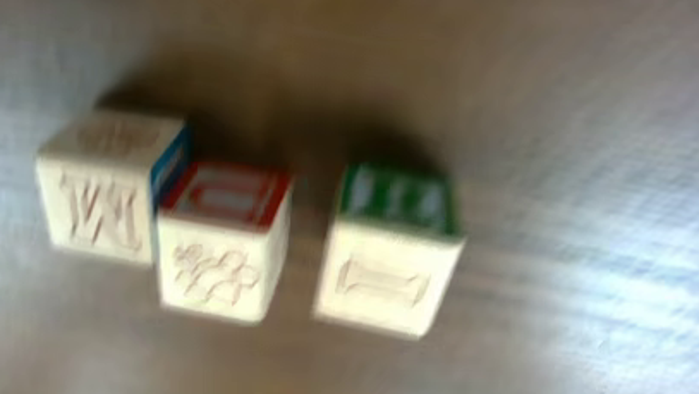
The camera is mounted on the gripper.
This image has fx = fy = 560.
Input: How far away does the cube seen at x=395, y=233 sit from the point where this was shot, in centimetres? Reply in plain English.
Output: The cube seen at x=395, y=233 sits about 12.7 cm away.
Input: How wide is the cube seen at x=395, y=233 from the gripper's point of view, in centimetres? Reply in plain English.
Output: It's about 3.0 cm across.
Input: What would the cube seen at x=395, y=233 measure tip to tip, in centimetres? Reply in plain English.
Output: 4.1 cm.
